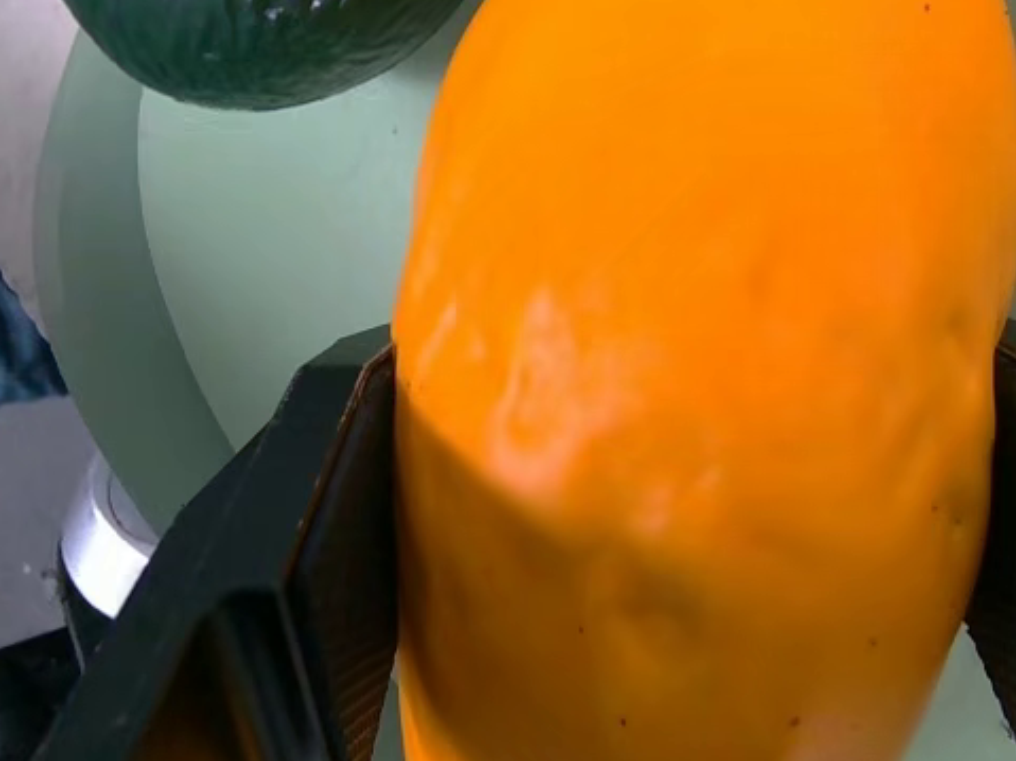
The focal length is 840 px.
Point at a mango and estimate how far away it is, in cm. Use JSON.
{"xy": [720, 272], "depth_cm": 6.1}
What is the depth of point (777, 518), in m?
0.061
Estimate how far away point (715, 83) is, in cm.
6.4
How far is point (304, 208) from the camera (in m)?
0.147
